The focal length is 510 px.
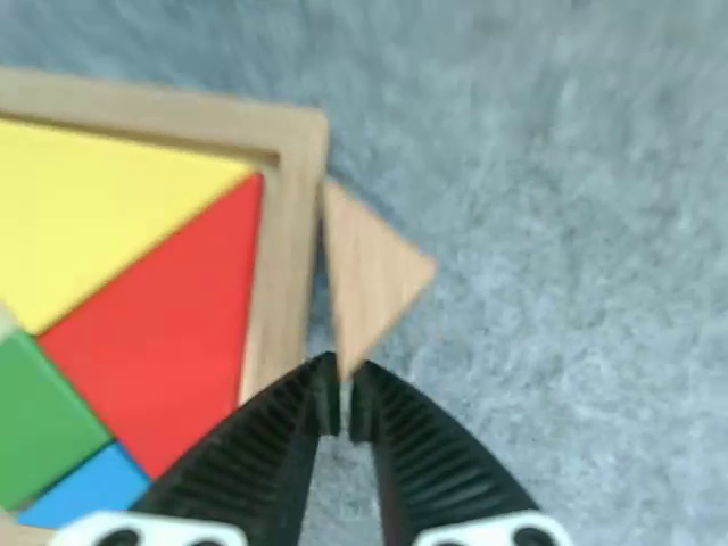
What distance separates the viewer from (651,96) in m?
0.124

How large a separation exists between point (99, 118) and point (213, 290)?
46mm

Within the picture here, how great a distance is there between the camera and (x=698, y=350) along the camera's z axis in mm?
133

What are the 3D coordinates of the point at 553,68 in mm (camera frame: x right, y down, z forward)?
(42, -49, 123)

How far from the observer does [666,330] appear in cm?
13.2

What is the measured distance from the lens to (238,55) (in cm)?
12.3

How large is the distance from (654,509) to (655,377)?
1.47 inches

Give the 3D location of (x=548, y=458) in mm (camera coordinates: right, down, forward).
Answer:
(46, 50, 137)

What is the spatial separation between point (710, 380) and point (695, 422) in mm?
12

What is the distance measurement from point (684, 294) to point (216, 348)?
118mm

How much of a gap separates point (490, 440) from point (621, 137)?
84 millimetres

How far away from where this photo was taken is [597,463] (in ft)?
0.452

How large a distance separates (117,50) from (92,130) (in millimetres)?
21

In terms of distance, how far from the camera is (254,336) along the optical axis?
0.409ft

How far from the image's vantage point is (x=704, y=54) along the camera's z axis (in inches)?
4.81

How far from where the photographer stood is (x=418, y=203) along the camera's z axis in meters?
0.128

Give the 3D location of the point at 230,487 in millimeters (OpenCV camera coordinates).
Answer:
(-23, 34, 82)

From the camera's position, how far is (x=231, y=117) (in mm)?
117
